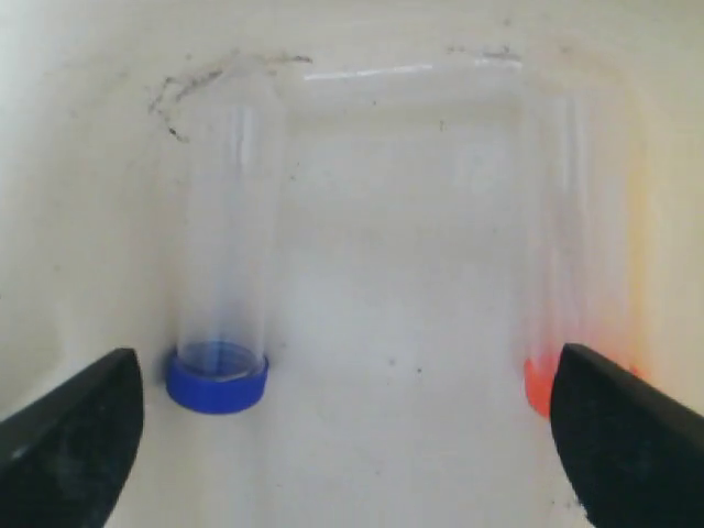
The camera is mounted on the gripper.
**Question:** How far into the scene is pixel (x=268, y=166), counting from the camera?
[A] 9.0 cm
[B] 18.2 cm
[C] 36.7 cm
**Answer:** B

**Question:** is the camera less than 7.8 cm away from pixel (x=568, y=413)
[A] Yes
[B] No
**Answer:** B

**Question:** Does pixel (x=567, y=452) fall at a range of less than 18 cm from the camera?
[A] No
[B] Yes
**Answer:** B

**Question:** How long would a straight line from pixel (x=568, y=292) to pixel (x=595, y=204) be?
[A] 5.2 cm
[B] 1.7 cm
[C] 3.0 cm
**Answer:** C

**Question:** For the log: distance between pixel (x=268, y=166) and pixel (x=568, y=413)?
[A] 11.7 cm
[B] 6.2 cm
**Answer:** A

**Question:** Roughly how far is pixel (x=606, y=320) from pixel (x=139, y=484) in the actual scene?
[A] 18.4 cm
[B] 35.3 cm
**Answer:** A

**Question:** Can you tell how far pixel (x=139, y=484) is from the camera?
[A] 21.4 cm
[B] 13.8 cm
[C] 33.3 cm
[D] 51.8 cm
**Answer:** A

